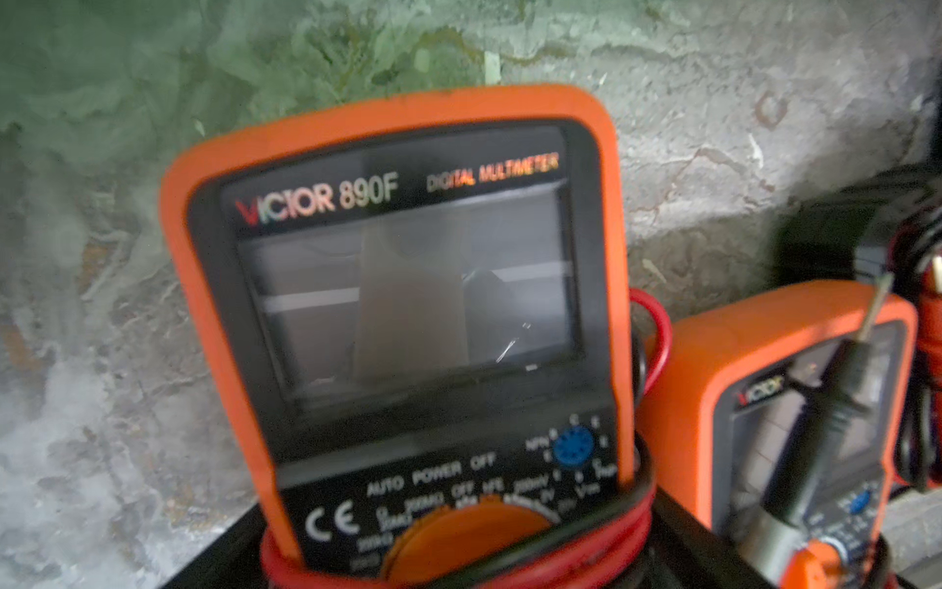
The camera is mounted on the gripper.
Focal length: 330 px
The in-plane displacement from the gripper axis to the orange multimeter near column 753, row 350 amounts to 7.3cm to the right and 4.1cm up.
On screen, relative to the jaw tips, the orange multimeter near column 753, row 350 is higher.
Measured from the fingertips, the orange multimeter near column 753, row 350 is 8.4cm away.
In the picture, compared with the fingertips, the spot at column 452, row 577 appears lower.
